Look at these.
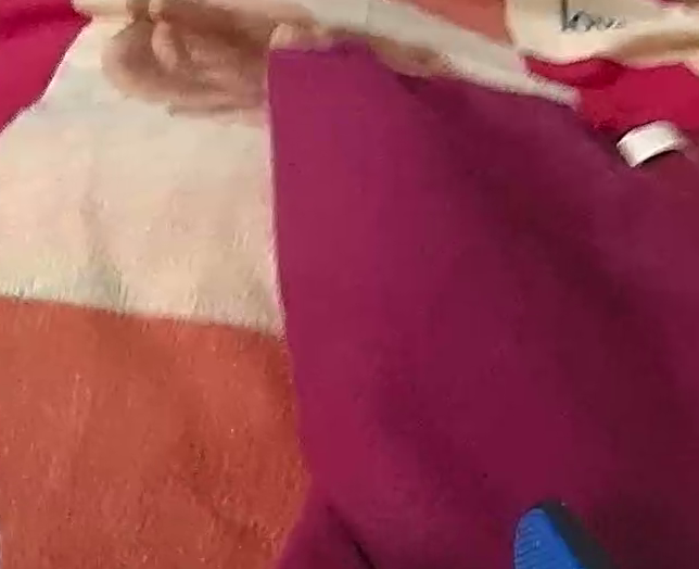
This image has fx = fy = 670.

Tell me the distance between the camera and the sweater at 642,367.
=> 6.5 inches.
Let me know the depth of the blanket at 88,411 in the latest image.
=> 6.7 inches.
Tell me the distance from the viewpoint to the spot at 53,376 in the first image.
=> 6.9 inches.
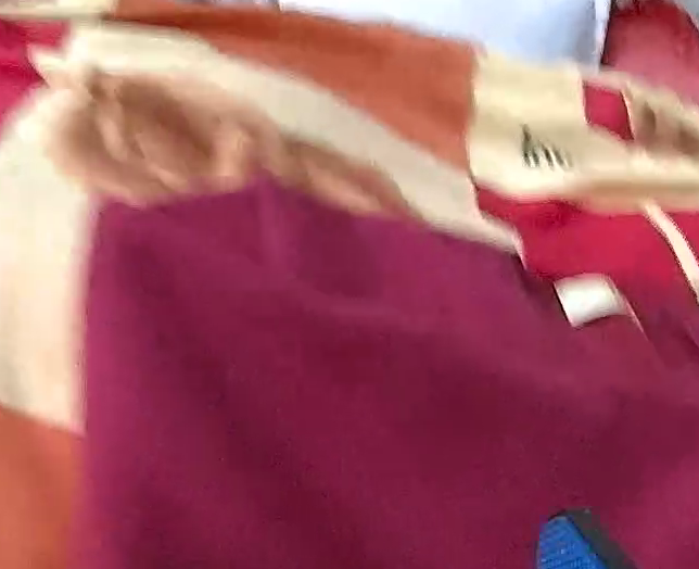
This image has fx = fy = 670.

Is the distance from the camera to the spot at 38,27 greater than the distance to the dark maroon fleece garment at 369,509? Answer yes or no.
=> Yes.
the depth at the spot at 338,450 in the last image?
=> 6.3 inches.
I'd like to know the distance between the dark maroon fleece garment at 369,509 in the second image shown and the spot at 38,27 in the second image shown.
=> 13.5 inches.
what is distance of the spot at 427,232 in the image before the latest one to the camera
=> 6.8 inches.
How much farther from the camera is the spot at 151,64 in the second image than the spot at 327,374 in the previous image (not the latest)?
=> 6.7 inches.
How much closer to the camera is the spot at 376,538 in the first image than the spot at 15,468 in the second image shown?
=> 0.8 inches.
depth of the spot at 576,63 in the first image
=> 15.0 inches.
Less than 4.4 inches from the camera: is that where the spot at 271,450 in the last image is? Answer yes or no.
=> No.
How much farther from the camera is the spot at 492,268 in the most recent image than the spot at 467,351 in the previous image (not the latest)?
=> 3.4 inches.
